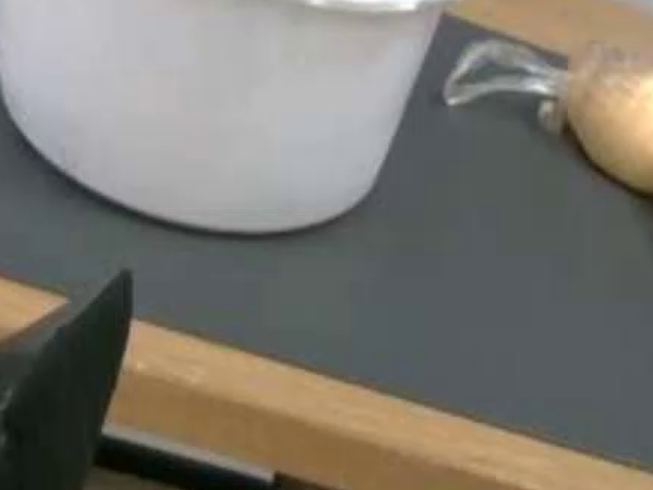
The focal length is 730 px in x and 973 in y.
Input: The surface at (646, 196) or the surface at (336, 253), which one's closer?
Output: surface at (336, 253)
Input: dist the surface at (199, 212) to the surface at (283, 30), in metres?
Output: 0.072
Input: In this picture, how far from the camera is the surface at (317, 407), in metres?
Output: 0.265
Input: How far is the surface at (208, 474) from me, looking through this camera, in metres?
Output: 1.209
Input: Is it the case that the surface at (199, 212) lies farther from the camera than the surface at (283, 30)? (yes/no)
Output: Yes
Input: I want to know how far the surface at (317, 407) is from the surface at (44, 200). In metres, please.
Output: 0.132
